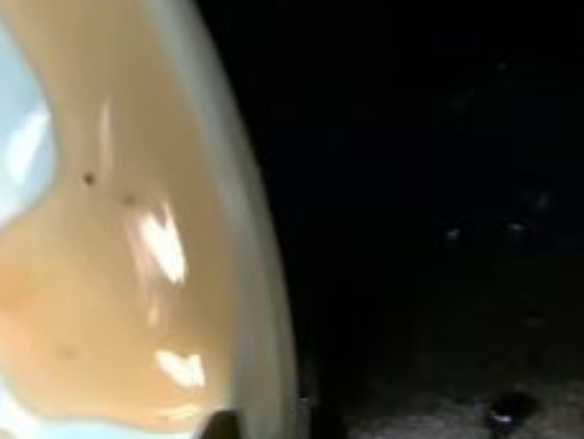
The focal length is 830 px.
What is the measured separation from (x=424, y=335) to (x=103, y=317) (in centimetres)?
3.7

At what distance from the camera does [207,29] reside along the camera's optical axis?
83mm

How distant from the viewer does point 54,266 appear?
0.314 feet

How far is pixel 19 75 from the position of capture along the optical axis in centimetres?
8.7

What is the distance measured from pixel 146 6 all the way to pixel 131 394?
0.154 feet

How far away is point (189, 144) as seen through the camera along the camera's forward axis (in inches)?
3.43

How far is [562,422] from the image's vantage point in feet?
0.32

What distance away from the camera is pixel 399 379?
0.319 ft

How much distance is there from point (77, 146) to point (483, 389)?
0.05 metres

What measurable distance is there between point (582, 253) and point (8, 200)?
0.06 m

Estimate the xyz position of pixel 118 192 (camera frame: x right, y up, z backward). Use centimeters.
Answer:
(-1.9, 0.3, -9.1)

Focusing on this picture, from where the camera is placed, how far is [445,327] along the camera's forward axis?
93 mm

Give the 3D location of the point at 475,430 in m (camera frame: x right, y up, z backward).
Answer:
(0.021, -0.024, -0.099)

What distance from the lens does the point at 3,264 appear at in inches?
3.82

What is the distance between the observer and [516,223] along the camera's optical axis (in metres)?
0.09

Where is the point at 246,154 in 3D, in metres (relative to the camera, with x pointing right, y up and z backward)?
(-0.005, 0.007, -0.087)

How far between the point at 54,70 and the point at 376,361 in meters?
0.05
